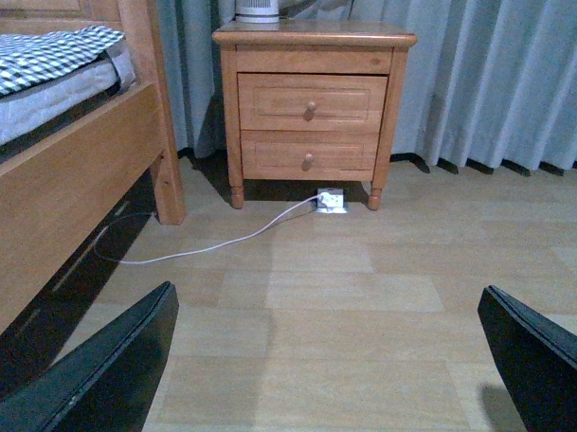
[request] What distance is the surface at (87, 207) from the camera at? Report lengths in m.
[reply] Maybe 0.626 m.
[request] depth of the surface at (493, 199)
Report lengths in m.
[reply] The surface at (493, 199) sits about 1.212 m away.
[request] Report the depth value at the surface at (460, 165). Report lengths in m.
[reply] I'd say 1.363 m.
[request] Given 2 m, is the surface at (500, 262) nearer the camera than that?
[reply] Yes.
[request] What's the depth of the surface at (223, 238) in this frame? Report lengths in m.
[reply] About 1.006 m from the camera.
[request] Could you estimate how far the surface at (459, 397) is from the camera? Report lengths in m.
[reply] 0.617 m from the camera.
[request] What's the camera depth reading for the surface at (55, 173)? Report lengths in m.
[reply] Around 0.538 m.
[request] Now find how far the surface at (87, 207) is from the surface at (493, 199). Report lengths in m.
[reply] My estimate is 1.156 m.
